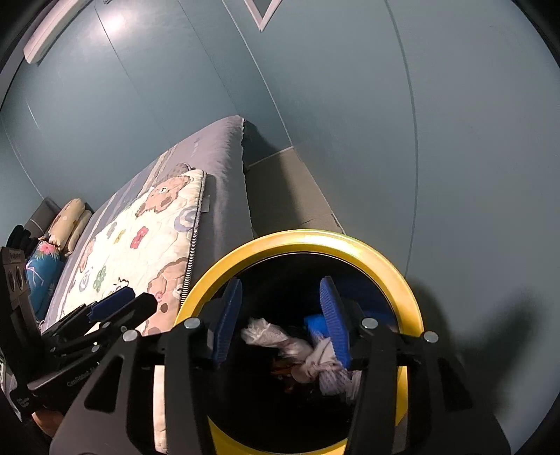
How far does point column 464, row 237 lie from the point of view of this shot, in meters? About 0.148 m
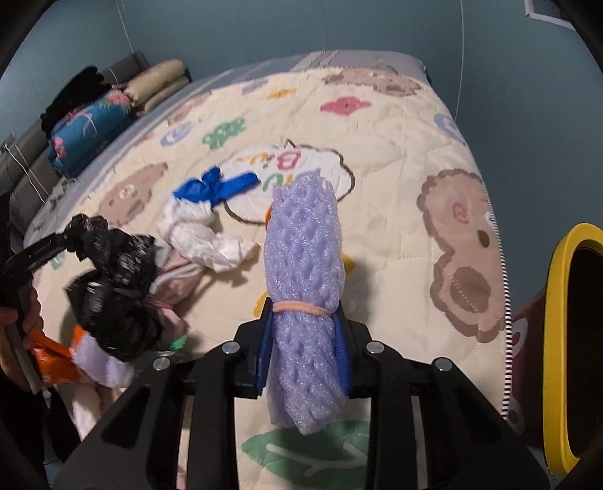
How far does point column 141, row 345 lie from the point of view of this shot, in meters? About 0.120 m
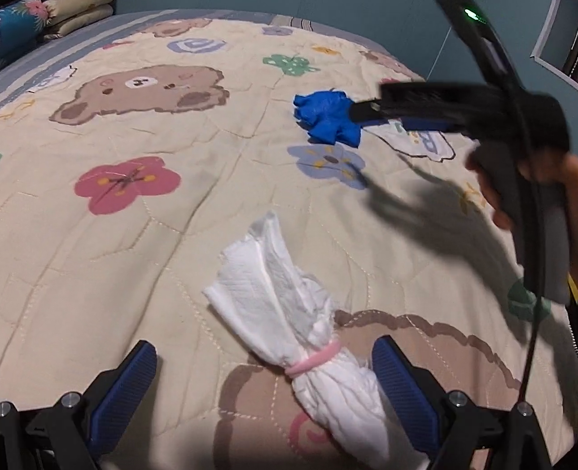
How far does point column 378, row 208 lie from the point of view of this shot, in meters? About 0.218 m
